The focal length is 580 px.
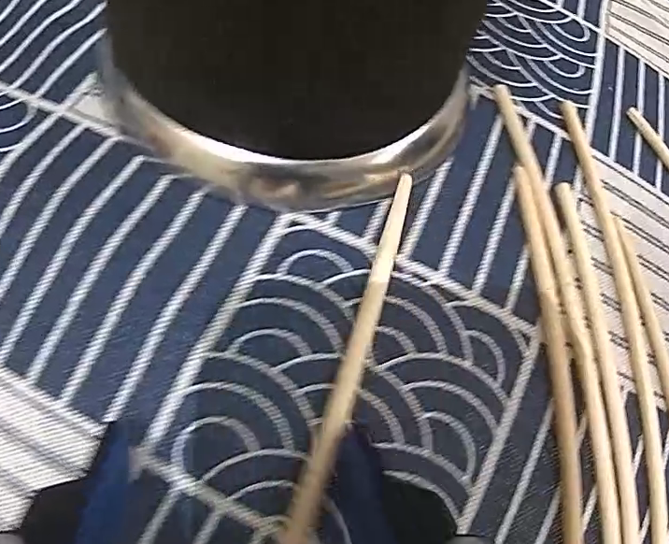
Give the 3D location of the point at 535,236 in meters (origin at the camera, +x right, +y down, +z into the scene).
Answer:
(0.059, -0.011, 0.162)

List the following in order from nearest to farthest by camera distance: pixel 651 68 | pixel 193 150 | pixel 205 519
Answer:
pixel 205 519
pixel 193 150
pixel 651 68

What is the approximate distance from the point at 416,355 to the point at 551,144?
92 millimetres

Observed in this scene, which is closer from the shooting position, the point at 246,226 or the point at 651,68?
the point at 246,226

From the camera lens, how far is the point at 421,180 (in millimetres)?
165

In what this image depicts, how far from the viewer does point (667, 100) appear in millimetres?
209

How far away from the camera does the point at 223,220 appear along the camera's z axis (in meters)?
0.15

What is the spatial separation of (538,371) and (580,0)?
0.585 ft

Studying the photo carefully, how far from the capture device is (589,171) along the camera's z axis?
0.581 ft

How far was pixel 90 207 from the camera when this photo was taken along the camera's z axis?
5.67 inches

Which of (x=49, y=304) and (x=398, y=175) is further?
(x=398, y=175)

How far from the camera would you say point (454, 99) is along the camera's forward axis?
16.7 centimetres

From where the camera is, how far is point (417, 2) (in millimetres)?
109

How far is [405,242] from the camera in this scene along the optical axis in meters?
0.16

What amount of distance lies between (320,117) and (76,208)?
0.07 m

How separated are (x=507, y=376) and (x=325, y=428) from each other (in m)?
0.05

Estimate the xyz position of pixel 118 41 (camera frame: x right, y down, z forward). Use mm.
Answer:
(-55, -62, 136)

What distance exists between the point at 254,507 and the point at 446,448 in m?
0.05

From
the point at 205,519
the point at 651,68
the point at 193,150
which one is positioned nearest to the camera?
the point at 205,519

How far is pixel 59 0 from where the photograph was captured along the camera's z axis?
0.18 metres

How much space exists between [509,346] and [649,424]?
51 millimetres

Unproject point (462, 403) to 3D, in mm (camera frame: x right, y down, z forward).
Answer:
(33, 32, 140)

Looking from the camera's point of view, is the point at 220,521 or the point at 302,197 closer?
the point at 220,521
